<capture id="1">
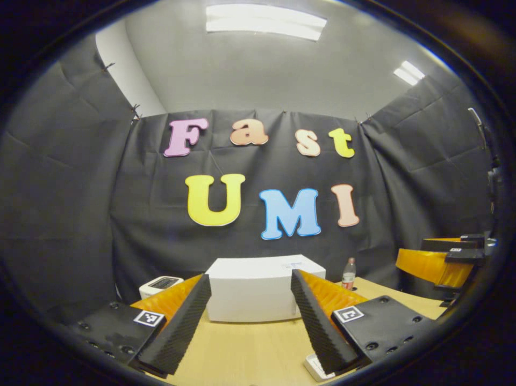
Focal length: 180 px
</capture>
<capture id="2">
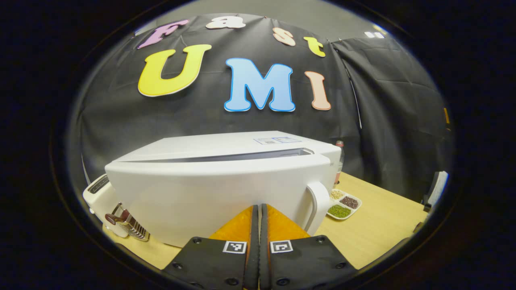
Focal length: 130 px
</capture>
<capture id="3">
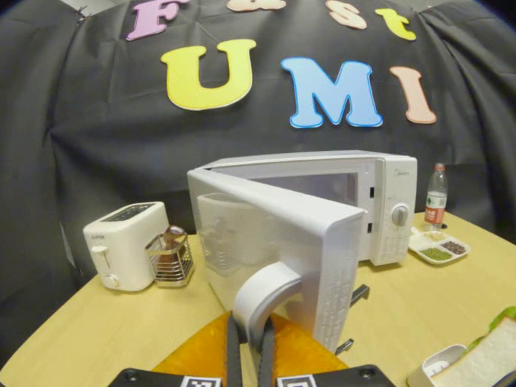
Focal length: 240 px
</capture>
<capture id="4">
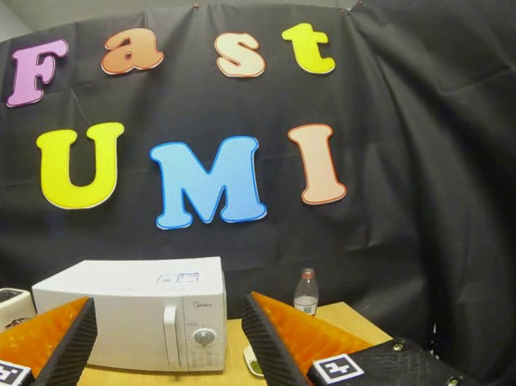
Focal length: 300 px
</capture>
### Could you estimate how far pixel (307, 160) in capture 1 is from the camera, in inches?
43.5 in.

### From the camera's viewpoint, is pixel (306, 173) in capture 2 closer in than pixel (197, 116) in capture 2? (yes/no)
Yes.

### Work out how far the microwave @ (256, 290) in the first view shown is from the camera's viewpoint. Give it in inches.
19.7 in.

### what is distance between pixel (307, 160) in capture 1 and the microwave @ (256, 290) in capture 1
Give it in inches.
36.5 in.

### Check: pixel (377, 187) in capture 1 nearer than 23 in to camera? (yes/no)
No.

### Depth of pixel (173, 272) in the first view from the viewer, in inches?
30.2 in.

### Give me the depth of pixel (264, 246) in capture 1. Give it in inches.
35.6 in.

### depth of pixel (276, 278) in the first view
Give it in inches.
20.3 in.

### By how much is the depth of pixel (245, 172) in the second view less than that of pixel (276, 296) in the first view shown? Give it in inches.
14.9 in.

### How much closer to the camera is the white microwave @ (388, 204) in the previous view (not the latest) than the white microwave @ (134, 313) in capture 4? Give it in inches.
3.5 in.

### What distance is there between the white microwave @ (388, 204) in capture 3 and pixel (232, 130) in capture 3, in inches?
21.0 in.

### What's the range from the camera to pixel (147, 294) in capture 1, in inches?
16.8 in.

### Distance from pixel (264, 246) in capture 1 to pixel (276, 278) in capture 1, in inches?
15.4 in.

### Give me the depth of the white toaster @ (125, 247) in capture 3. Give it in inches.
16.0 in.

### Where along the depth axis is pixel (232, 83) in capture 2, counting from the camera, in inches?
19.1 in.

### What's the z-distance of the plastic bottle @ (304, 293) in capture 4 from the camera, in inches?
27.5 in.

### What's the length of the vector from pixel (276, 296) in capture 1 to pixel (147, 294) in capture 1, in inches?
18.8 in.

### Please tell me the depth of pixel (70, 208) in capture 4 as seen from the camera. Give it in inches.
30.4 in.

